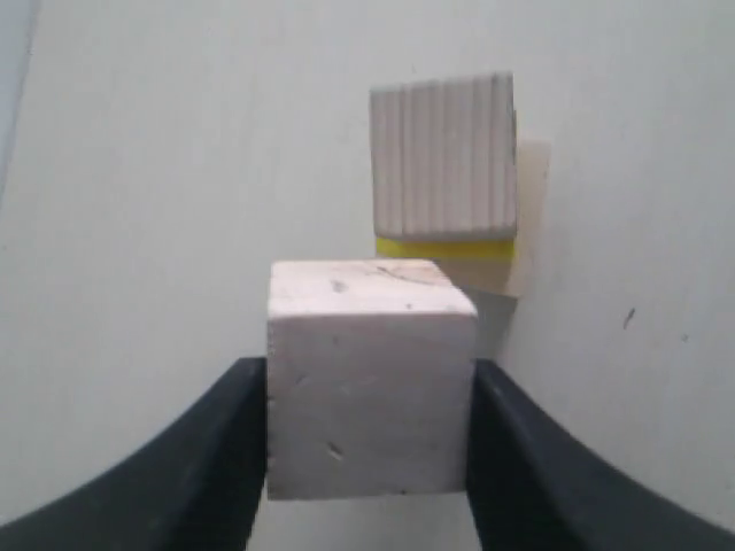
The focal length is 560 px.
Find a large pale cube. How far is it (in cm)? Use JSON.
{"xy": [371, 339], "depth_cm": 10.7}
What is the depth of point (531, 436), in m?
0.09
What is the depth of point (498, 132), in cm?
18.7
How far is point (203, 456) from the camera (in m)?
0.08
